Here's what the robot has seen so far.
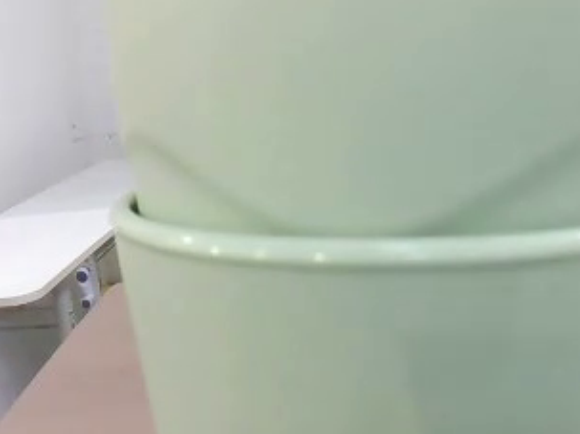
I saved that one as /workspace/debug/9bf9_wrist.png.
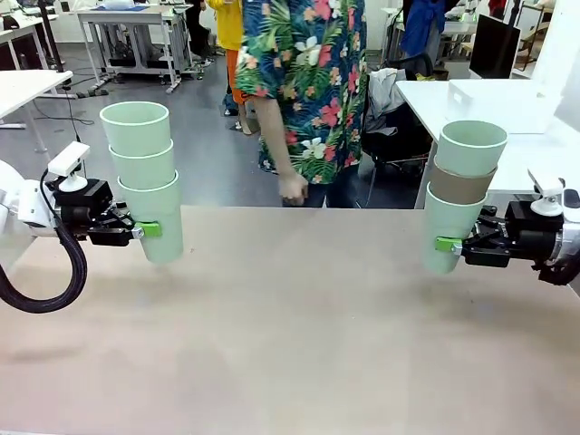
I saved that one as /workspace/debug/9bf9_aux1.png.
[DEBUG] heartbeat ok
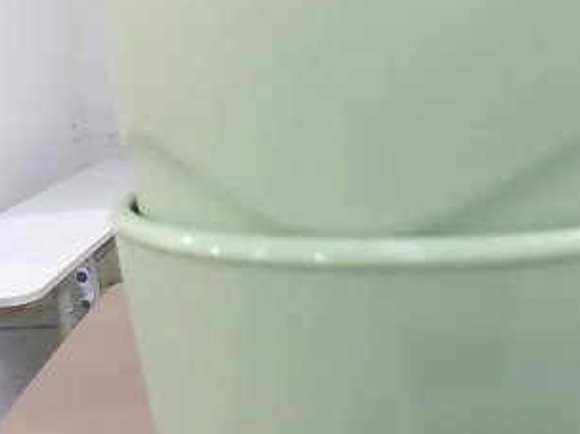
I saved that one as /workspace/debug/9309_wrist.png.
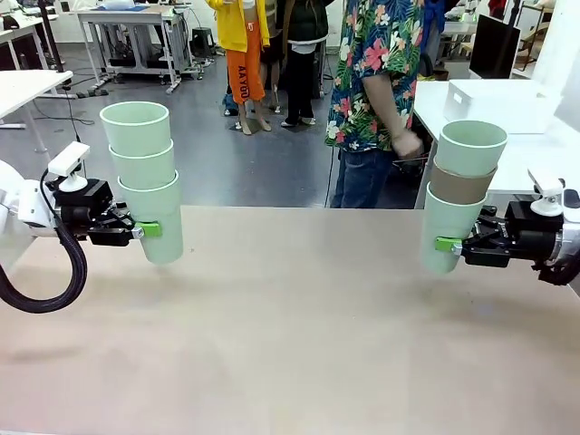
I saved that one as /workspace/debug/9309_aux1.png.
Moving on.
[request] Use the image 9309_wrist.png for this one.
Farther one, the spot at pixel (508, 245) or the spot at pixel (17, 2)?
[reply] the spot at pixel (17, 2)
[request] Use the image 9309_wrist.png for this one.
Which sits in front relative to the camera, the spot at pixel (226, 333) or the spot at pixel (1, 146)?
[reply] the spot at pixel (226, 333)
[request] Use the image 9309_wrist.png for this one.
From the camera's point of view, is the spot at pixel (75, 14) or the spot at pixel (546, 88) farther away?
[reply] the spot at pixel (75, 14)
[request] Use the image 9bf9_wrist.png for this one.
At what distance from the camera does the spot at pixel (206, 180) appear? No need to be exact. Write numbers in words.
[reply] three inches
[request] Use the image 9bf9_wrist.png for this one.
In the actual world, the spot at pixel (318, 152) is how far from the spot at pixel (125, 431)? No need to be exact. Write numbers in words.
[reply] twenty-two inches
